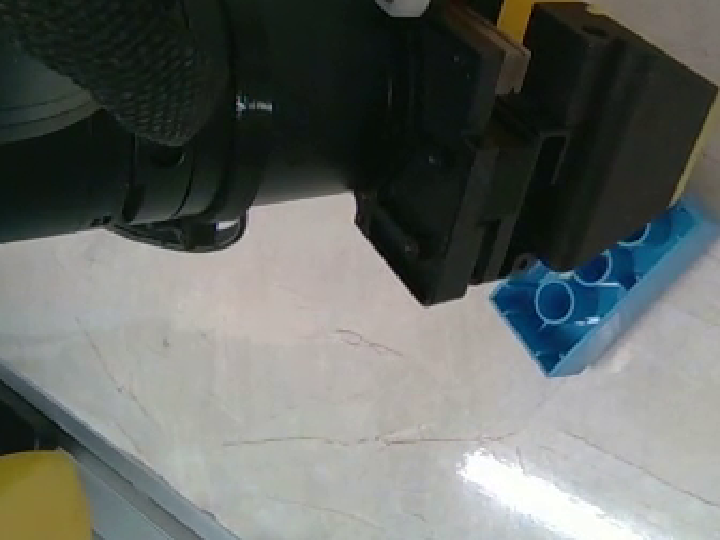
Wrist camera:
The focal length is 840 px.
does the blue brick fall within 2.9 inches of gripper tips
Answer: No.
